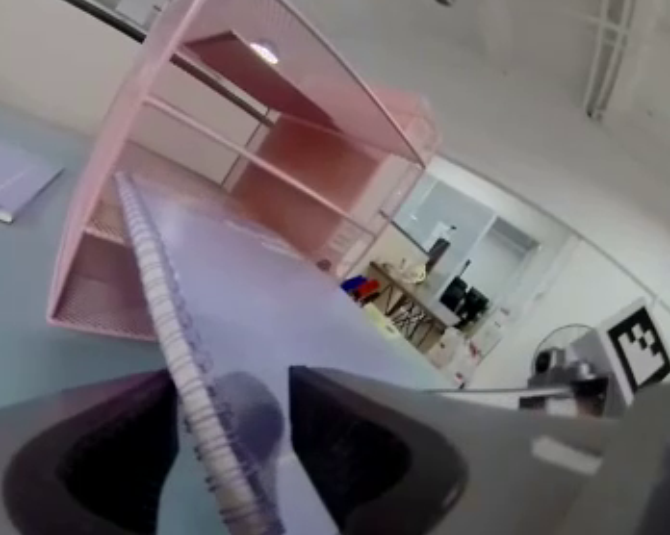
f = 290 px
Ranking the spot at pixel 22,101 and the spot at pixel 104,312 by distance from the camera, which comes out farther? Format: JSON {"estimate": "spot at pixel 22,101"}
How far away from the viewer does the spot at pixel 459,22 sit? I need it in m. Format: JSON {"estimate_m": 2.79}
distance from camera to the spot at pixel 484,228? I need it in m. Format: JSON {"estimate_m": 5.05}
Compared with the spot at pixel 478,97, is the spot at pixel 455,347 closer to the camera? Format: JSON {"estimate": false}
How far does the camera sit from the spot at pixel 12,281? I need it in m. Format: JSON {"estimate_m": 0.12}
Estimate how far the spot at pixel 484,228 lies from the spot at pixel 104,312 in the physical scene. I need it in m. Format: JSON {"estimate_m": 5.64}
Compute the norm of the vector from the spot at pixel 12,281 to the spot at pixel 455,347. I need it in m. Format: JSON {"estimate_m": 4.29}
